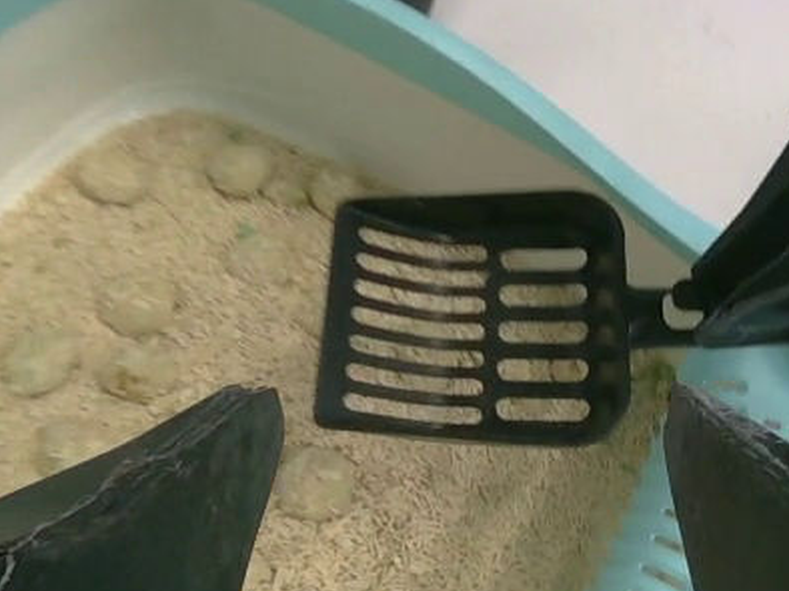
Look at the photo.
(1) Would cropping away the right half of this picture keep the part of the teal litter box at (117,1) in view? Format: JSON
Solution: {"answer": "yes"}
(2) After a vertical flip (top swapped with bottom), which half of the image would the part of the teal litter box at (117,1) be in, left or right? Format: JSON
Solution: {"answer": "left"}
